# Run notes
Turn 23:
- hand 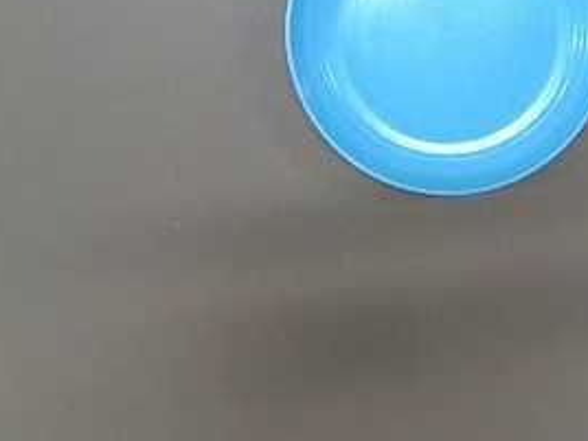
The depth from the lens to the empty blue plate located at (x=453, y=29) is 514 mm.
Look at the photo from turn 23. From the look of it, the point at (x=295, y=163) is 549 mm from the camera.
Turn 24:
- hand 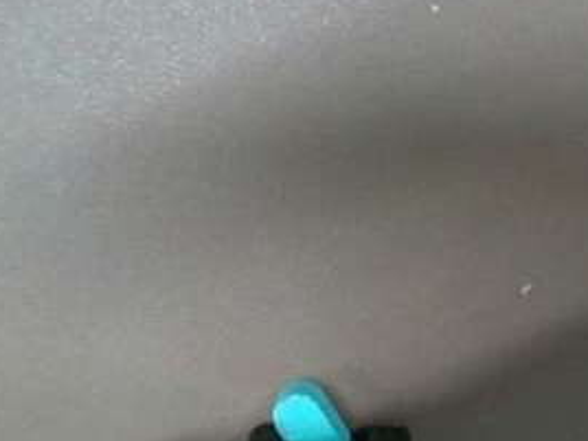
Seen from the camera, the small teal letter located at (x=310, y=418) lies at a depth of 154 mm.
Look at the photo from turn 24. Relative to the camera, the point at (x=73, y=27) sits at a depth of 151 mm.
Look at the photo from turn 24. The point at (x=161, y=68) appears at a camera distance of 151 mm.
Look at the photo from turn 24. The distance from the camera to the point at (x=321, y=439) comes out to 155 mm.
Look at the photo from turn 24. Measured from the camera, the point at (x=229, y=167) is 153 mm away.
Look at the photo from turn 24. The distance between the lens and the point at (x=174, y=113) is 152 mm.
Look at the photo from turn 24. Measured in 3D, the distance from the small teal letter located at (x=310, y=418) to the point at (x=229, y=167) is 47 mm.
